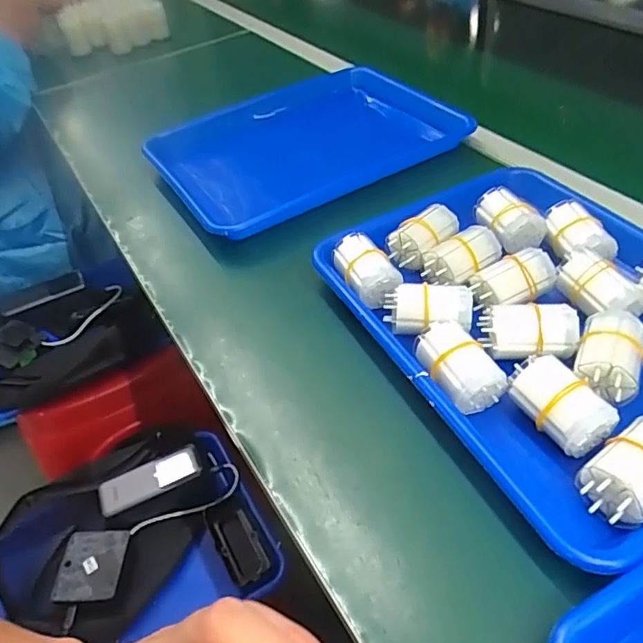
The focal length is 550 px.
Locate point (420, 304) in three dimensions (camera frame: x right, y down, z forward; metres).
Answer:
(0.074, -0.013, 0.414)

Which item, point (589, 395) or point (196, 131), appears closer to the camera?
point (589, 395)

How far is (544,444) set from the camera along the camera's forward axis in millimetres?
354

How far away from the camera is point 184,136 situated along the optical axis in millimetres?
700

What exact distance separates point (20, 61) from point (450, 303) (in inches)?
32.09

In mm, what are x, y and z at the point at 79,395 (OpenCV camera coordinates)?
(-345, 106, 790)

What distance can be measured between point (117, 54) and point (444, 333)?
994 millimetres

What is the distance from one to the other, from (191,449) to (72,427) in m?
0.21

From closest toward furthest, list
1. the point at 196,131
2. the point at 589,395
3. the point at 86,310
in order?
the point at 589,395 → the point at 196,131 → the point at 86,310

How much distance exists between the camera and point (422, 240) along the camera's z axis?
1.535 ft

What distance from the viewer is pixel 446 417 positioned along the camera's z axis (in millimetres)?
355

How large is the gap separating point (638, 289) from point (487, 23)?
1569 mm

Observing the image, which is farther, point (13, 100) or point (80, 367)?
point (13, 100)

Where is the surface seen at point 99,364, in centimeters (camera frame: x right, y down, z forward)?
(-30.1, 5.8, 75.0)

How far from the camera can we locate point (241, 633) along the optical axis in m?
0.16

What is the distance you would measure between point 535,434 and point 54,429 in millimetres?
680

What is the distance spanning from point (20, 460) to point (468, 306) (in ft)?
4.13

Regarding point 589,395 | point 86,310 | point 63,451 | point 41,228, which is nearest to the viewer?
point 589,395

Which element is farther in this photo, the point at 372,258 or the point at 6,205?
the point at 6,205

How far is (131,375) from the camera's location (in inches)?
31.45

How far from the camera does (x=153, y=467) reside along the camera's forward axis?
70.1 centimetres

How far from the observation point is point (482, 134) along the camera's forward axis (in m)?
0.63

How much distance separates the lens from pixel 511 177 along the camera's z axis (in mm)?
537
